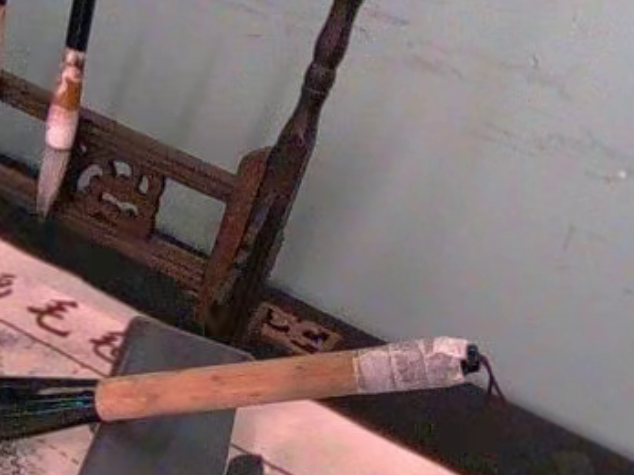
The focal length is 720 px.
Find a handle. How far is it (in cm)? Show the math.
Location: (435, 362)
Edges: (96, 397), (469, 359)
Size in the image = √((469 - 96)² + (397 - 359)²) = 375 px
Actual size ≈ 11.2 cm
Depth = focal length × actual size / size in the image = 720 × 11.2 / 375 = 21.5 cm
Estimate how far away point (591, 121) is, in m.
0.379
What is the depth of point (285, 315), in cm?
42.9
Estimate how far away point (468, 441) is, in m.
0.395
